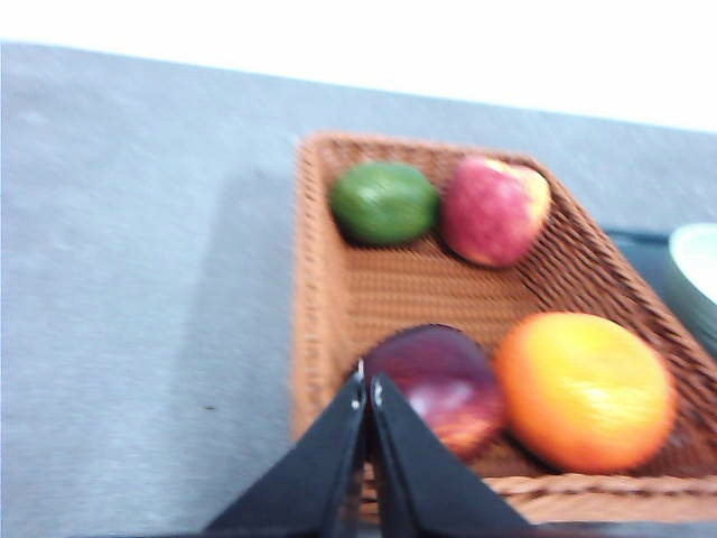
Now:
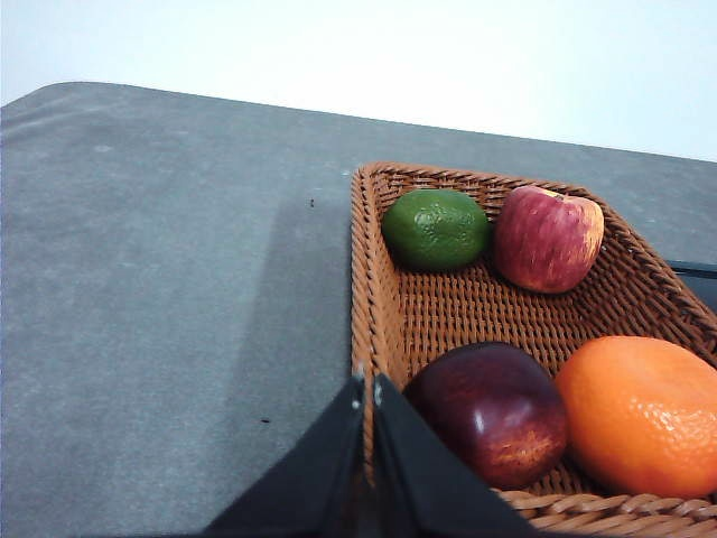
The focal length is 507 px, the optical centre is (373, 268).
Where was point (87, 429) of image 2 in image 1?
[23, 426]
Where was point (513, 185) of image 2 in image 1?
[460, 155]
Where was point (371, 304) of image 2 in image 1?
[312, 288]
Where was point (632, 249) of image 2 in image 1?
[575, 221]
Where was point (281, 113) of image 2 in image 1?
[226, 74]
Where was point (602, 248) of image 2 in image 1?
[546, 219]
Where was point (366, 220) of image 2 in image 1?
[311, 198]
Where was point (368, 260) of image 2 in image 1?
[310, 242]
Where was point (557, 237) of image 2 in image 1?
[501, 211]
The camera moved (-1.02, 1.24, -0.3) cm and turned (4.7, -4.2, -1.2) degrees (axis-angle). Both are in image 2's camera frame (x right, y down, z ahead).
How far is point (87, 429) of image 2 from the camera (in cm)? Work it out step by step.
In image 1: (23, 426)
Lens distortion: small
Without the rotation = (23, 426) rotated by (-4.7, 4.2, 1.2) degrees = (63, 457)
Shift in y = 457 - 429 = 28 px
Pixels from centre = 457 - 268 = 189 px
Depth = (focal length · move down - pixels from centre · move ahead) / shift = (507 · 1.24 - 189 · (-0.3)) / 28 = (628.68 - (-56.7)) / 28 = 685.38 / 28 = 24.5 cm
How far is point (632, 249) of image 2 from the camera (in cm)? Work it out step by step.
In image 1: (575, 221)
Lens distortion: small
Without the rotation = (575, 221) rotated by (-4.7, 4.2, 1.2) degrees = (619, 267)
Shift in y = 267 - 249 = 18 px
Pixels from centre = 267 - 268 = -1 px
Depth = (focal length · move down - pixels from centre · move ahead) / shift = (507 · 1.24 - (-1) · (-0.3)) / 18 = (628.68 - 0.3) / 18 = 628.38 / 18 = 34.9 cm
